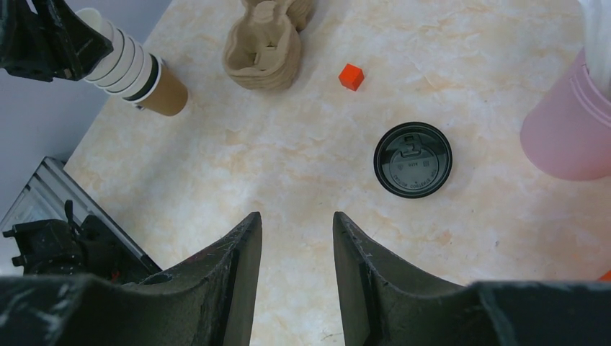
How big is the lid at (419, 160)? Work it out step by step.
Real size ~ 9.1 cm
Opposite edges: (374, 160), (452, 160)
Apparent size = 452 - 374 = 78 px
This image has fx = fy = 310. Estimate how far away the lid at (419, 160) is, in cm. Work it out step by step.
Distance = focal length * real size / apparent size = 310 * 9.1 / 78 = 36.2 cm
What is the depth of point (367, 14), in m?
0.49
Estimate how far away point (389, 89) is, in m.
0.45
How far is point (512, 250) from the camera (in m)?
0.35
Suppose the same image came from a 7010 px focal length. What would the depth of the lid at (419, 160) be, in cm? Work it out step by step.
Distance = focal length * real size / apparent size = 7010 * 9.1 / 78 = 817.8 cm
